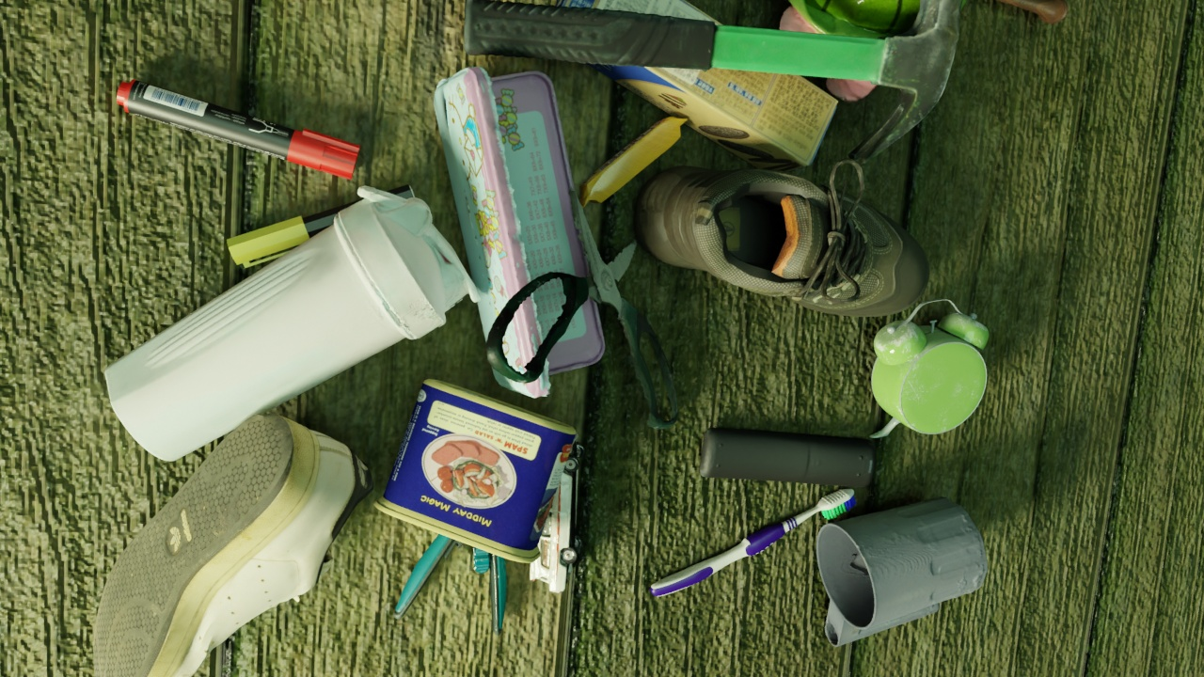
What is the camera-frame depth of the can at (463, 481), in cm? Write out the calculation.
Edges: (404, 434), (557, 491)
Physical size across the view: about 11.1 cm
Apparent size = sqrt((557 - 404)^2 + (491 - 434)^2) = 163 px
Focal length: about 860 px
Depth = focal length * physical size / apparent size = 860 * 11.1 / 163 = 58.6 cm
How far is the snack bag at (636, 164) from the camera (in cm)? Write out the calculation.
Edges: (580, 203), (684, 118)
Physical size across the view: about 9.7 cm
Apparent size = sqrt((684 - 580)^2 + (203 - 118)^2) = 134 px
Depth = focal length * physical size / apparent size = 860 * 9.7 / 134 = 62.3 cm
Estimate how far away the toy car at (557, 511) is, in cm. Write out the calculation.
Edges: (579, 445), (537, 581)
Physical size across the view: about 10.5 cm
Apparent size = sqrt((579 - 537)^2 + (581 - 445)^2) = 142 px
Depth = focal length * physical size / apparent size = 860 * 10.5 / 142 = 63.6 cm
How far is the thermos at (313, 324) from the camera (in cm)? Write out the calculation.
Edges: (134, 439), (436, 227)
Physical size across the view: about 23.4 cm
Apparent size = sqrt((436 - 134)^2 + (439 - 227)^2) = 369 px
Depth = focal length * physical size / apparent size = 860 * 23.4 / 369 = 54.5 cm
